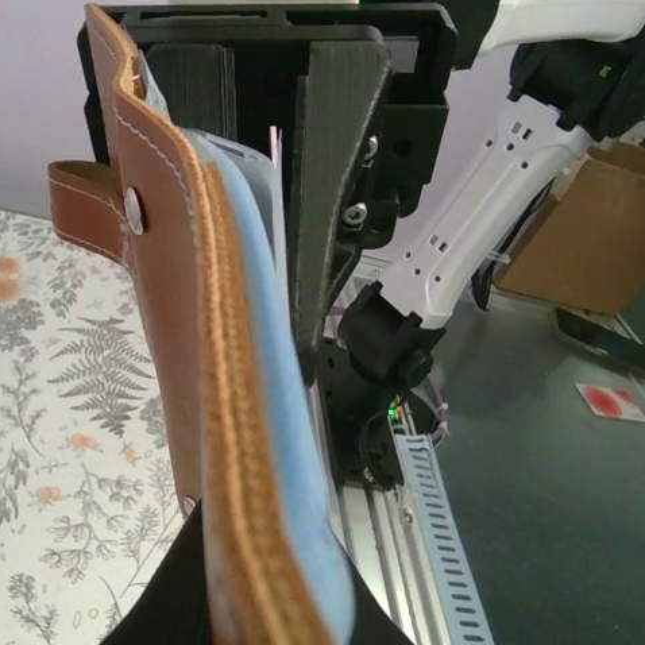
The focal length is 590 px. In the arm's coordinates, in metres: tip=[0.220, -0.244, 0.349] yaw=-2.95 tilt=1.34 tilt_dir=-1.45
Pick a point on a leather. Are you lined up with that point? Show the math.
Leather: at (180, 259)
Going straight down, the gripper lands: below the picture
Gap right in the picture ≈ -0.022 m
Gap up in the picture ≈ 0.029 m
Picture right, in the arm's axes = (cos(yaw), sin(yaw)) = (cos(-2.95), sin(-2.95)) = (-0.982, -0.190)
Picture up, in the arm's axes = (-sin(yaw), cos(yaw)) = (0.190, -0.982)
Move = gap right · picture right + gap up · picture up = -0.022 · (-0.982, -0.190) + 0.029 · (0.190, -0.982) = (0.027, -0.024) m
Goal = tip + move = (0.220, -0.244) + (0.027, -0.024) = (0.247, -0.268) m
Length of the move = √(0.027² + (-0.024)²) = 0.036 m
Lined up (within 0.02 m)? 0.036 ≥ 0.02, so no
